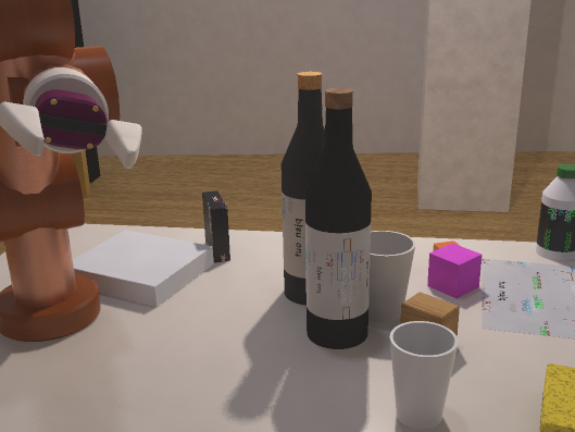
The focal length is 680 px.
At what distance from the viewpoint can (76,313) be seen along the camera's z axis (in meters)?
0.85

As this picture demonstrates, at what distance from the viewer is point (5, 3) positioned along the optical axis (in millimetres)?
643

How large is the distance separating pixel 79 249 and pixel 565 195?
2.466 ft

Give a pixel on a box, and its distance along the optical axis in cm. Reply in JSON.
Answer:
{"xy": [144, 266], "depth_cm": 96.1}

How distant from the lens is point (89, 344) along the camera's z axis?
2.731 feet

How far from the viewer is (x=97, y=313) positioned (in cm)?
88.8

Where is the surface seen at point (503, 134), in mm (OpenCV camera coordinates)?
(898, -338, 2793)

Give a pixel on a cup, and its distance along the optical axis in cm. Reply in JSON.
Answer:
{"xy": [389, 274], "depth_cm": 82.8}

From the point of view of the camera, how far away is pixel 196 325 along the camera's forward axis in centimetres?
86.6

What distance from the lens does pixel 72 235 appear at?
1.15 metres

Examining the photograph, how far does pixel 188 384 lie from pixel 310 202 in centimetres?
24.1

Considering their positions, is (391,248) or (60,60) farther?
(391,248)

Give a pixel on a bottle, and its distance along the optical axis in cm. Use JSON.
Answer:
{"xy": [561, 217], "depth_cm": 99.2}

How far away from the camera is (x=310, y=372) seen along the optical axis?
76.5 centimetres

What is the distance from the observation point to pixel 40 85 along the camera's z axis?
618 mm

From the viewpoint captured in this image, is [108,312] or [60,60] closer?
[60,60]

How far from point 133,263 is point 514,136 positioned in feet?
7.20

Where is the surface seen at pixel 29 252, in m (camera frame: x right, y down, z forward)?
(-0.308, 0.044, 0.822)

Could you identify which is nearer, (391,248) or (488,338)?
(488,338)

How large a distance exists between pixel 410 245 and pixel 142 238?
0.42 m
